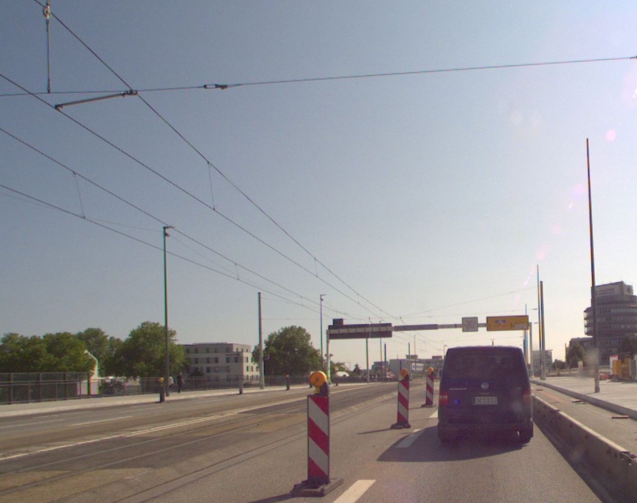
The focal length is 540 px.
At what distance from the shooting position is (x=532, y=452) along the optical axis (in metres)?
8.34

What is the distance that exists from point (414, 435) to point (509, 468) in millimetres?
4491

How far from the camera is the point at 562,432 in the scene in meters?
9.53

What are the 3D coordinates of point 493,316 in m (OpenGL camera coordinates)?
(23.42, -8.10, -70.39)

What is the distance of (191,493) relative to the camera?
692 centimetres

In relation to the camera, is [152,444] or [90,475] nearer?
[90,475]

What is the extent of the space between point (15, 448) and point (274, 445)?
481 cm

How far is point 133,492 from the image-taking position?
7001 millimetres

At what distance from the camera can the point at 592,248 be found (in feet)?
77.2

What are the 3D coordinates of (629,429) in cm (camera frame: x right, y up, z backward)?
(690, -382, -1044)

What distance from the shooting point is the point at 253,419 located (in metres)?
15.2

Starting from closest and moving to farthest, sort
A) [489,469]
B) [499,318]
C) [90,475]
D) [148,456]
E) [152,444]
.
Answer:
[489,469], [90,475], [148,456], [152,444], [499,318]

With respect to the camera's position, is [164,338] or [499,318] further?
[499,318]

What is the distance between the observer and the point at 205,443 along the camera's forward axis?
1045 centimetres

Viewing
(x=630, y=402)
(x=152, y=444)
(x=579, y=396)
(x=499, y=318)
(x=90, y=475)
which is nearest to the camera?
(x=90, y=475)

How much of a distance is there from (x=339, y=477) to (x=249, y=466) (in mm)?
2268

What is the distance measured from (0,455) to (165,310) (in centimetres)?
3370

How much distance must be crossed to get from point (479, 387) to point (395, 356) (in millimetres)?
4501

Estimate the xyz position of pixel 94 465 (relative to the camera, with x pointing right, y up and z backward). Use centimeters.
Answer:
(-317, -313, -874)

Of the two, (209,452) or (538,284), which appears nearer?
(209,452)

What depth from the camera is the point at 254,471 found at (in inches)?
322

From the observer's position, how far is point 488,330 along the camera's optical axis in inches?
2766

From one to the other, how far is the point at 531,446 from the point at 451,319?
65.3 meters
